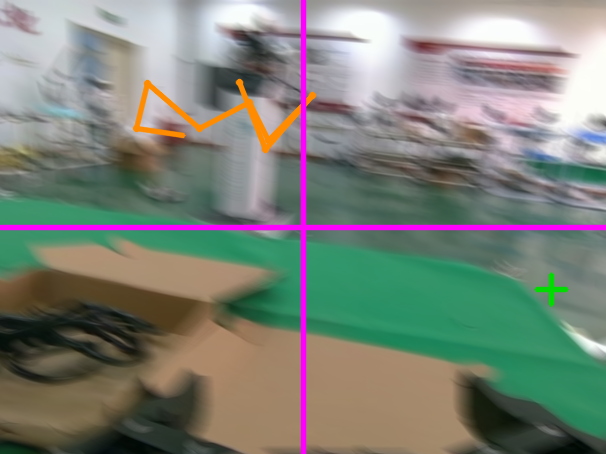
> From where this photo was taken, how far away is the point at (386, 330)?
1.6 ft from the camera.
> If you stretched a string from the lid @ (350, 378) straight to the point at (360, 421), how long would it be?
The distance is about 0.2 ft.
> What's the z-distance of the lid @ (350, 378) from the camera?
The lid @ (350, 378) sits about 1.3 ft away.
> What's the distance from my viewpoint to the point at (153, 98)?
Close to 21.5 ft.
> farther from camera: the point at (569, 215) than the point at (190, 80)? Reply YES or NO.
NO.
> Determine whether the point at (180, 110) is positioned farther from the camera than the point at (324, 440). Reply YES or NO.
YES.
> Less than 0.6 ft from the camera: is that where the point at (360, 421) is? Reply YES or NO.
NO.
